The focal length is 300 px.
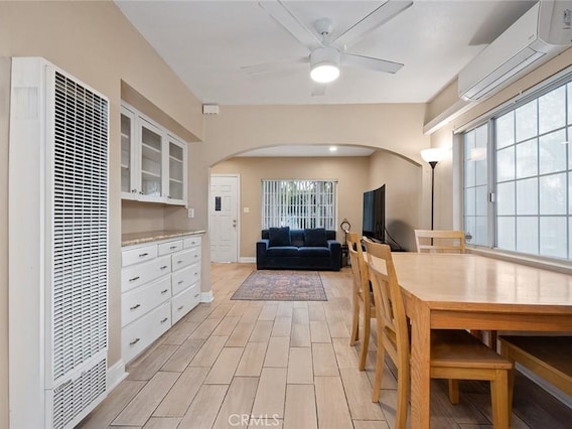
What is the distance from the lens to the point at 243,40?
244 cm

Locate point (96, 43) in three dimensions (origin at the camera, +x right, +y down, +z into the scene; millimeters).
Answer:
(-1176, -1059, 1864)

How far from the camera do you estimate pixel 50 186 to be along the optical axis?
1.31 m

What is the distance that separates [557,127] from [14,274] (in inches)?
127

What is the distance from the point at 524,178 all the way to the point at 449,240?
3.39 ft

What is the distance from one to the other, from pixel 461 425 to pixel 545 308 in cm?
87

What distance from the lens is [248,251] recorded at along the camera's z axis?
7009mm

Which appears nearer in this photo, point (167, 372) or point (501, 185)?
point (167, 372)

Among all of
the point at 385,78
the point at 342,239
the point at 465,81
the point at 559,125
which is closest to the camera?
the point at 559,125

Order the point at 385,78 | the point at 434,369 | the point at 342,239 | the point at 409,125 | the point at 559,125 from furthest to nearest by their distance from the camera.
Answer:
the point at 342,239, the point at 409,125, the point at 385,78, the point at 559,125, the point at 434,369

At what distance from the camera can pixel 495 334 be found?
6.50 ft

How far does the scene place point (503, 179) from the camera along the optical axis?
2610 millimetres

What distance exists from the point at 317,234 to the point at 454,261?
160 inches

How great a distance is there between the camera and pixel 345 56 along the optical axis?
2.22m

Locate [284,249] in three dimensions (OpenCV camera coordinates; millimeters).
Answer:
(-28, 694, 5943)

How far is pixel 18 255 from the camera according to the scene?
128cm

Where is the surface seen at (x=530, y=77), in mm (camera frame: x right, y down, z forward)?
(1759, -990, 2111)

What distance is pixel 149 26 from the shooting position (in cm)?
228

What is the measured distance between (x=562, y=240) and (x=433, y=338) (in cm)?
130

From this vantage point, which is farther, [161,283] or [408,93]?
[408,93]

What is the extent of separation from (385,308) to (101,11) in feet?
8.14

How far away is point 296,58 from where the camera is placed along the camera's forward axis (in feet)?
8.79

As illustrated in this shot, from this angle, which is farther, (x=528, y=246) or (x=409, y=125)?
(x=409, y=125)
